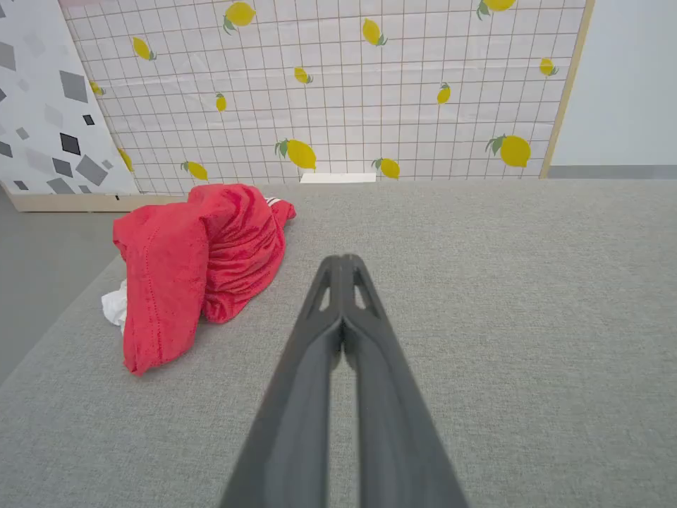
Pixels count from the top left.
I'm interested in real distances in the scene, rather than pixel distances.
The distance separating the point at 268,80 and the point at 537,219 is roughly 75.0 cm.
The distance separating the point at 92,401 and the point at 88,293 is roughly 16.1 cm.
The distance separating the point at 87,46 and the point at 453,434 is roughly 116.2 cm.
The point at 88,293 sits 36.6 cm from the camera.
